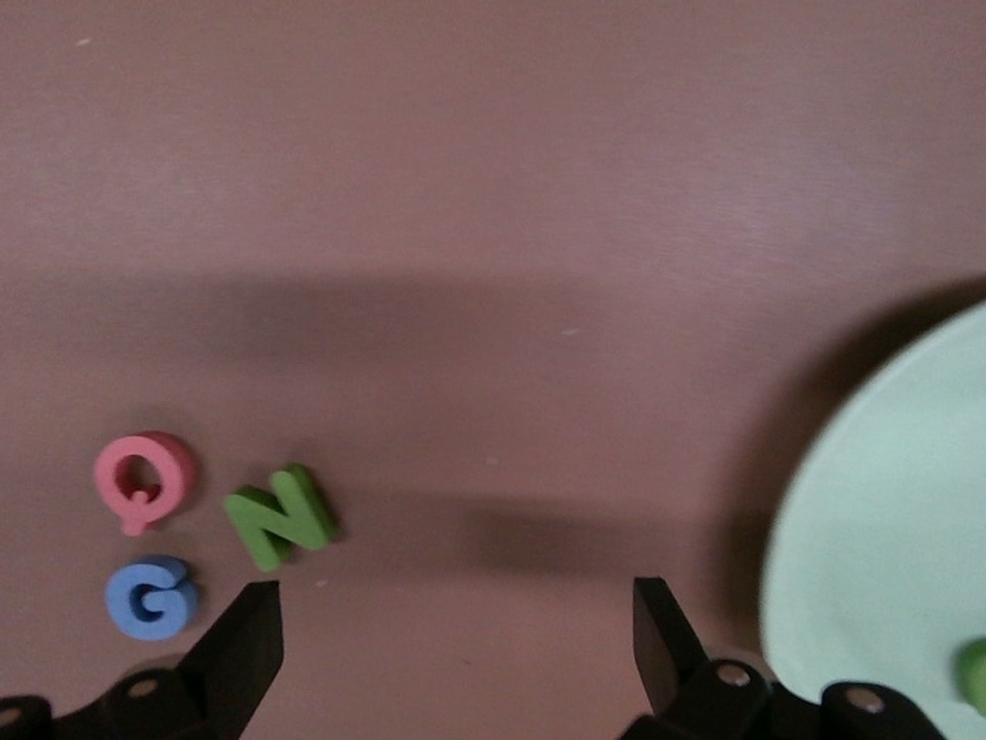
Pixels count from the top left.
How far should the hand move laterally to line up with the pink Q-shaped letter?
A: right: 12.0 cm
B: left: 12.0 cm
-> B
Q: lateral offset of the pale mint green plate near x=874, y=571 from the end effector's fingertips.
A: right: 14.0 cm
B: left: 14.0 cm
-> A
How far ahead, along the approach direction, is the pale mint green plate from the gripper fingers?
A: 5.7 cm
B: 9.2 cm
C: 3.6 cm
D: 2.2 cm
-> C
Quick check: fingertips to the pink Q-shaped letter, along the approach axis, how far?
A: 5.3 cm
B: 9.8 cm
-> A
